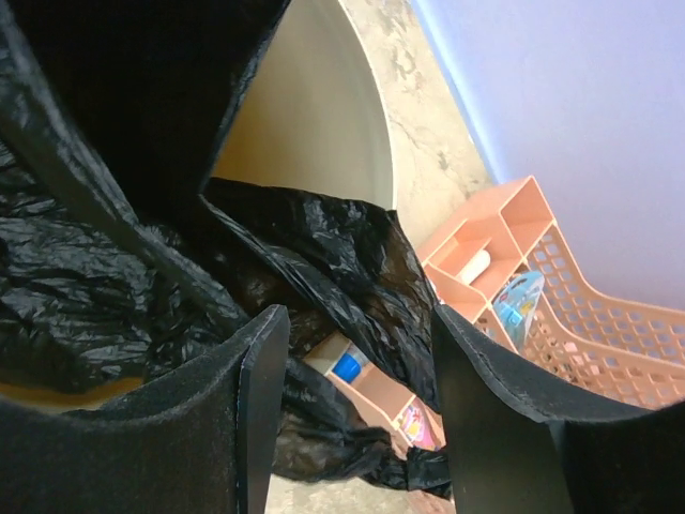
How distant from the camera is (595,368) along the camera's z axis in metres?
0.539

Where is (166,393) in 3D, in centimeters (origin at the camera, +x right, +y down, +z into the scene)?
(-2.9, 2.3, 7.8)

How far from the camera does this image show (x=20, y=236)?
21.0 cm

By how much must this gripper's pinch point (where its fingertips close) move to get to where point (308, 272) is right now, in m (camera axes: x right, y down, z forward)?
(-0.018, -0.012, 0.031)

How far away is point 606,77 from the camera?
48.7cm

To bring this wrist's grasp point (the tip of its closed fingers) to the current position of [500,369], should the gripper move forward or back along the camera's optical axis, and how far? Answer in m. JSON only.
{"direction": "back", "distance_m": 0.061}

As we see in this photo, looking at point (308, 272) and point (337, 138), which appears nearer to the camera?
point (308, 272)

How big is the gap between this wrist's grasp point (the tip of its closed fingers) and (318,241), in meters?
0.052

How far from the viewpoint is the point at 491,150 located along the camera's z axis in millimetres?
628

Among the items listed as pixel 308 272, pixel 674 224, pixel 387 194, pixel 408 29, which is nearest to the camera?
pixel 308 272

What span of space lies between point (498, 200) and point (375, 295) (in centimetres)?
38.5

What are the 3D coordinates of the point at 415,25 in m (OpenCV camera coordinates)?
(0.093, -0.291, 0.583)

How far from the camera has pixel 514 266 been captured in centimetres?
49.8

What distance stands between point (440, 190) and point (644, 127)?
23.0 cm

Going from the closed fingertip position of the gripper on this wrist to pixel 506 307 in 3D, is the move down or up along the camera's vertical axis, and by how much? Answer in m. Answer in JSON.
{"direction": "down", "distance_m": 0.037}

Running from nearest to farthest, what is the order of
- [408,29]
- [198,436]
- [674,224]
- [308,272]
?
[198,436]
[308,272]
[674,224]
[408,29]

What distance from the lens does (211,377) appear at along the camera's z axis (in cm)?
8.7

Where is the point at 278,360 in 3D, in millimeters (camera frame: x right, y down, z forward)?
(-18, 29, 130)

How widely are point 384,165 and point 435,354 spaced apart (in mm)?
99

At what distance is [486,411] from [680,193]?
541 mm

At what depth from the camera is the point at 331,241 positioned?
0.193 meters

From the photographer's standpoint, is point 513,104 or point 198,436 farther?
point 513,104

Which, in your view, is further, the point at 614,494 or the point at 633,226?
the point at 633,226

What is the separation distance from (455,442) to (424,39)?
58.0 centimetres

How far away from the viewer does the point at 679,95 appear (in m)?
0.448

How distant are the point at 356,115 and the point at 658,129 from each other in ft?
1.385

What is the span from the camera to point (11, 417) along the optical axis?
0.127 ft
